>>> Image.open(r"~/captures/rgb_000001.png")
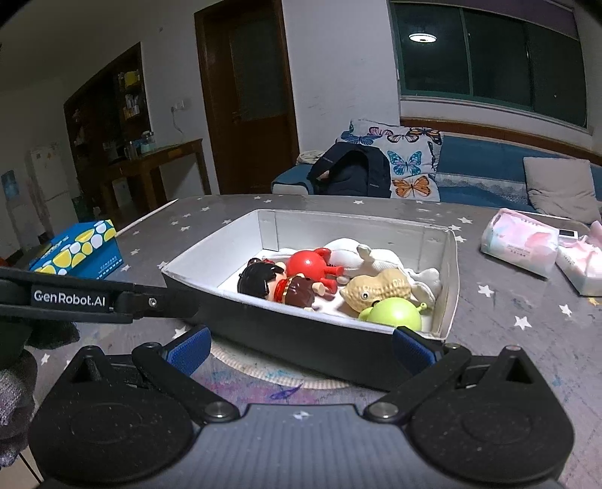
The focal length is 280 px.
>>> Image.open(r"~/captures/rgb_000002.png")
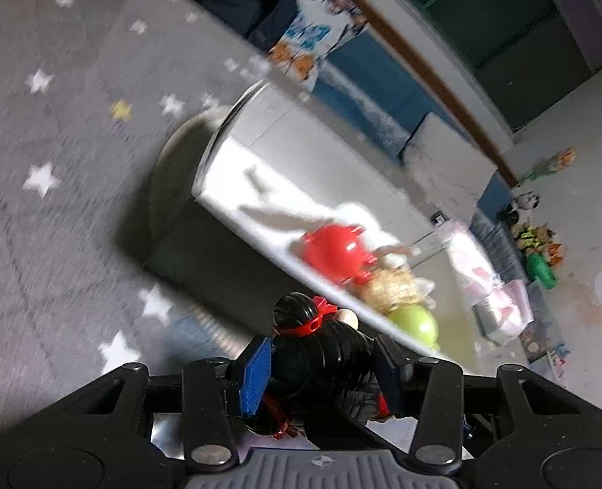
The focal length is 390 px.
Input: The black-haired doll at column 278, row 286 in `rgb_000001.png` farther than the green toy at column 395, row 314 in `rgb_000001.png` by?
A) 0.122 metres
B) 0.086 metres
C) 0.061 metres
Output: C
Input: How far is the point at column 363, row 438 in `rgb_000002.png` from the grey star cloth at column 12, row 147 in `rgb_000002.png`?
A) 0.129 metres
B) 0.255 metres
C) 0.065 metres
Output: B
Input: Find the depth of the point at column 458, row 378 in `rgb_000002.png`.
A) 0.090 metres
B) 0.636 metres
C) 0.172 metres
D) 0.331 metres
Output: A
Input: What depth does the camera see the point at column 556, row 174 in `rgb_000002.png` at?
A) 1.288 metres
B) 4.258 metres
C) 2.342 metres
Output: C
